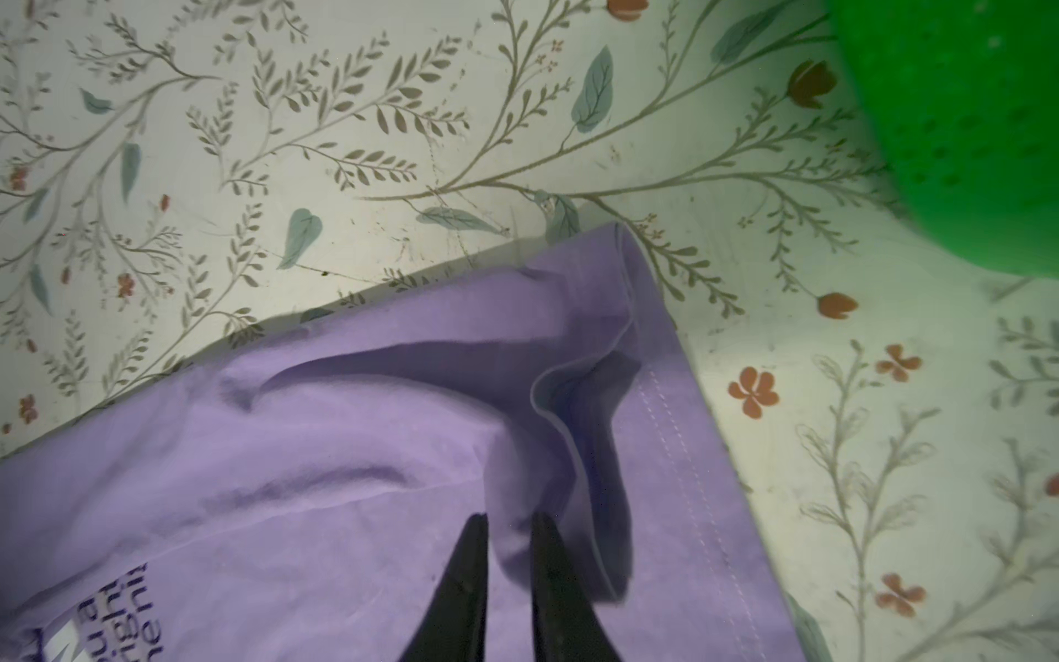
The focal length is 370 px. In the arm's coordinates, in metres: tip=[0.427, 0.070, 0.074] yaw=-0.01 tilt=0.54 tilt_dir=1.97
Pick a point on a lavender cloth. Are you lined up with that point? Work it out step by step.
Lavender cloth: pixel (269, 495)
Spot straight below the gripper: (542, 455)
Offset right in the picture ≈ -0.133 m
Offset up in the picture ≈ -0.026 m
Picture right, in the arm's axes = (cos(yaw), sin(yaw)) = (cos(-0.01), sin(-0.01)) = (1.000, -0.010)
Picture up, in the arm's axes = (-sin(yaw), cos(yaw)) = (0.010, 1.000)
Move = offset right · picture right + offset up · picture up = -0.133 · (1.000, -0.010) + (-0.026) · (0.010, 1.000) = (-0.133, -0.025) m
Target = tip + move = (0.427, 0.070) + (-0.133, -0.025) = (0.294, 0.045) m
Length of the move = √((-0.133)² + (-0.025)²) = 0.135 m
Lined up (within 0.02 m)? 0.135 ≥ 0.02, so no
